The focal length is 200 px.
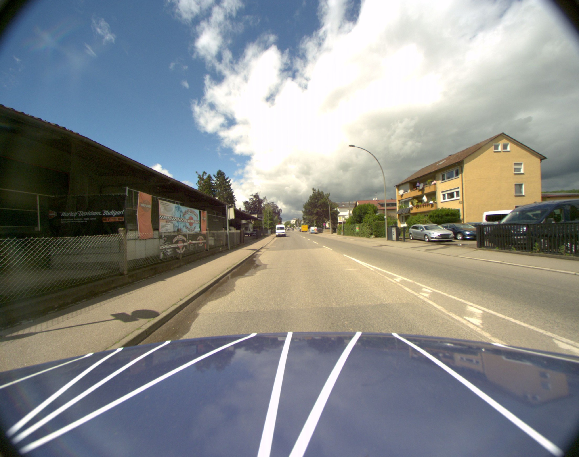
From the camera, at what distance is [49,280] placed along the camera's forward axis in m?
6.13

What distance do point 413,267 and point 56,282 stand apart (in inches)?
470

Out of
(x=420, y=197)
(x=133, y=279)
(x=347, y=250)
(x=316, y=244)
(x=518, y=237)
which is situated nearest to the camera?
(x=133, y=279)

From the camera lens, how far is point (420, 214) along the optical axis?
1192 inches

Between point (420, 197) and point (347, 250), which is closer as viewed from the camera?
point (347, 250)

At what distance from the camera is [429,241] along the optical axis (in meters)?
16.8

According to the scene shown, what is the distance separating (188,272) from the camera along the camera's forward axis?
7.90 metres

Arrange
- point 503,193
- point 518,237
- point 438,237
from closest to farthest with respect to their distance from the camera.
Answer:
point 518,237
point 438,237
point 503,193

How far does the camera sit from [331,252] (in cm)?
1351

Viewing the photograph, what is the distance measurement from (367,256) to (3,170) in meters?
15.4

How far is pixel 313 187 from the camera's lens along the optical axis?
5799 centimetres

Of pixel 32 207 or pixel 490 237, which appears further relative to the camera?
pixel 490 237

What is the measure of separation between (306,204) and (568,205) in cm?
4959

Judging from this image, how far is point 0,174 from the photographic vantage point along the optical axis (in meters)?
7.12

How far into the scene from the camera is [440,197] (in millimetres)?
29162

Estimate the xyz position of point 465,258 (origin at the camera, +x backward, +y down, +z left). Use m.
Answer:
(-9.75, 1.35, -8.38)

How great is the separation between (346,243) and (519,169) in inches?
1005

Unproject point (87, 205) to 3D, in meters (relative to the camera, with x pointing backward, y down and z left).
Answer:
(-6.76, -0.84, 6.76)

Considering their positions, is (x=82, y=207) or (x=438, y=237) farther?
(x=438, y=237)

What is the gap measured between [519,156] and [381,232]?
64.4 feet

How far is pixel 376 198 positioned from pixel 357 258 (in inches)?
2522

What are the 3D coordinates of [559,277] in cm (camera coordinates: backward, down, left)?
(-619, 144, -819)

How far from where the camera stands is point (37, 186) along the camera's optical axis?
8.16 meters
